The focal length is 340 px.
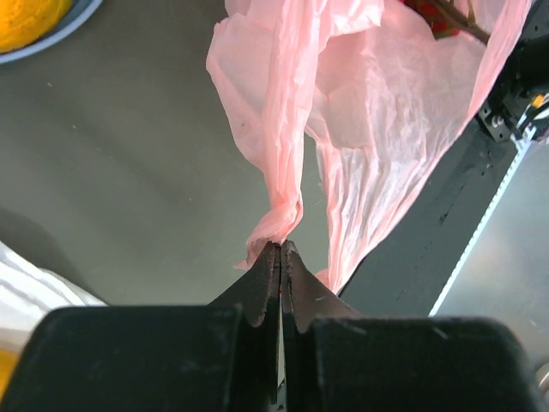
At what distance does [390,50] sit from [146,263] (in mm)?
228

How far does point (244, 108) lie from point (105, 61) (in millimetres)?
130

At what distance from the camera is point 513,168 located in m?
0.424

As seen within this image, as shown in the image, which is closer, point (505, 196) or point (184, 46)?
point (184, 46)

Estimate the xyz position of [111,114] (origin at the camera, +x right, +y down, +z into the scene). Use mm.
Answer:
(-112, -61, 222)

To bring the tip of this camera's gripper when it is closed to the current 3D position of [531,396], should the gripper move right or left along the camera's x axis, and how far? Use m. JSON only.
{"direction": "right", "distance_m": 0.022}

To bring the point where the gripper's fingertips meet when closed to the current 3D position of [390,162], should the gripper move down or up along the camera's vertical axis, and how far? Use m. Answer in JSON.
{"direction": "up", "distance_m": 0.045}

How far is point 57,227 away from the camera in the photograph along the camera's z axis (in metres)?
0.214

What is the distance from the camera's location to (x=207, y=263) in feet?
0.853

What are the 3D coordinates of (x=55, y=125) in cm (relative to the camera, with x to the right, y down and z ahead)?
(-14.1, -5.1, 20.9)

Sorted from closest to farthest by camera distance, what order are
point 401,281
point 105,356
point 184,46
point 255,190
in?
point 105,356 < point 184,46 < point 255,190 < point 401,281

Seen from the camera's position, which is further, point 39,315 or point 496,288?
point 496,288

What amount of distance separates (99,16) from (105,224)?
0.135 meters

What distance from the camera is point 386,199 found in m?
0.185

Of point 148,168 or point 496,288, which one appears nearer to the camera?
point 148,168

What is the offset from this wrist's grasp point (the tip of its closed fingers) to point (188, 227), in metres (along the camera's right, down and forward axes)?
(-0.069, -0.004, 0.102)

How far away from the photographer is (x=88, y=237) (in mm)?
222

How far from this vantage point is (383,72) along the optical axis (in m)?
0.221

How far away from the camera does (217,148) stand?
0.840 ft

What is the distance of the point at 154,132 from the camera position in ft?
0.772

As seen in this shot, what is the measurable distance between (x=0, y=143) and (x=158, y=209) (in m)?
0.098

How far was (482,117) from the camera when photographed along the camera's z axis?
0.380 meters

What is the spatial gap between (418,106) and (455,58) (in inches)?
1.96

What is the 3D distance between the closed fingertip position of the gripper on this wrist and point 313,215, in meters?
0.154

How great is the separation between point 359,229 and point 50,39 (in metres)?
0.195

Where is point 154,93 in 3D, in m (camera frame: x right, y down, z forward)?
(-0.087, -0.079, 0.233)

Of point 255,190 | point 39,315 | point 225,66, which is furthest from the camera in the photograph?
point 255,190
